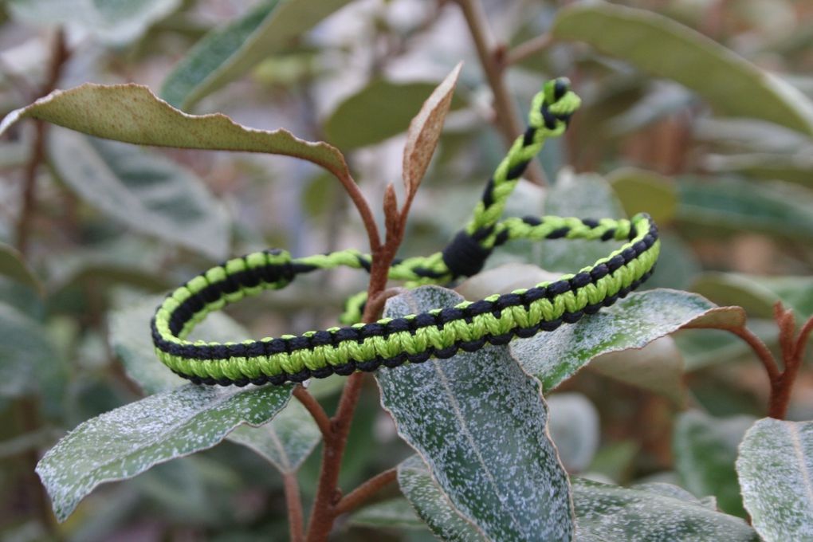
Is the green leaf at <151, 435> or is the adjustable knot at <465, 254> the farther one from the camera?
My answer is the adjustable knot.
